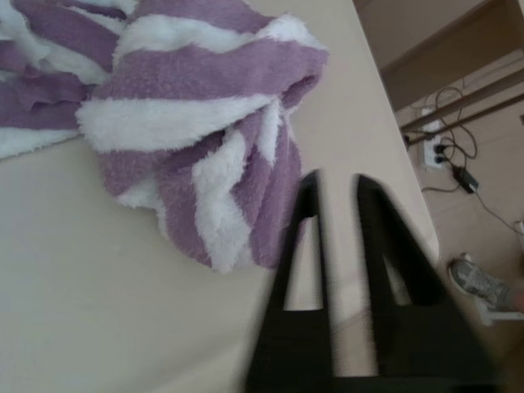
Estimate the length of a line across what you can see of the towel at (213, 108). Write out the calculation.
Real span ≈ 12.3 cm
Endpoints: (159, 224), (259, 13)
Span in the image = sqrt((259 - 159)^2 + (224 - 13)^2) = 233 px
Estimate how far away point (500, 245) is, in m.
1.489
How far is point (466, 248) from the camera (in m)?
1.403
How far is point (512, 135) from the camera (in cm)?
164.1
